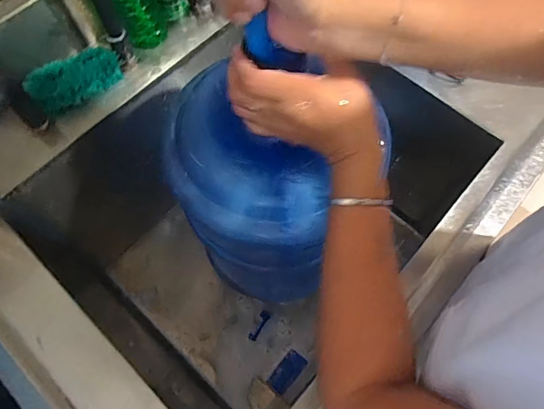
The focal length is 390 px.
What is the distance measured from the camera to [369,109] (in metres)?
0.332

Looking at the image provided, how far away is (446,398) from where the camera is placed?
26.2 centimetres

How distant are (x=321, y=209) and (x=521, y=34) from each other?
210mm

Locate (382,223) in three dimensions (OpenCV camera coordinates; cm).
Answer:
(9.4, 1.6, 33.5)

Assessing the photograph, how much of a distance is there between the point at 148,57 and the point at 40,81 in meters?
0.150

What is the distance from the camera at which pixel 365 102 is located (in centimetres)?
33.0

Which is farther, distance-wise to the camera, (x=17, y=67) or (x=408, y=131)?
(x=408, y=131)

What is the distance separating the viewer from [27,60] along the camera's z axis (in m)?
0.603

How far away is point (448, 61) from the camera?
0.290 m

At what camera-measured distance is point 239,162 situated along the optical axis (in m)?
0.416

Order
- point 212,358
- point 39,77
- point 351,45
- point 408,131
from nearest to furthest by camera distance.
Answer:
point 351,45 → point 39,77 → point 212,358 → point 408,131

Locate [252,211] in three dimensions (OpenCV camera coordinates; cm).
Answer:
(-2.0, 0.7, 39.7)

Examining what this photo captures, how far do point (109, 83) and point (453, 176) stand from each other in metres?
0.684

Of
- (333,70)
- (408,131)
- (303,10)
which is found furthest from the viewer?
(408,131)

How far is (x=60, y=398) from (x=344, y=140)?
1.273ft

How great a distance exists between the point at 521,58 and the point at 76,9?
1.788ft

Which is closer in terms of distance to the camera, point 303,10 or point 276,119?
point 303,10

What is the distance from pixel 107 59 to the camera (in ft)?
1.761

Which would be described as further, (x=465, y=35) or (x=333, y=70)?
(x=333, y=70)

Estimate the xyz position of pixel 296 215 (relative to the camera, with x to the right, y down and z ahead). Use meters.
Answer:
(0.024, 0.011, 0.395)

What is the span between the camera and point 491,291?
256 millimetres

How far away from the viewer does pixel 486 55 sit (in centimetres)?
28.3

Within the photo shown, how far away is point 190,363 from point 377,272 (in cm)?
53.9
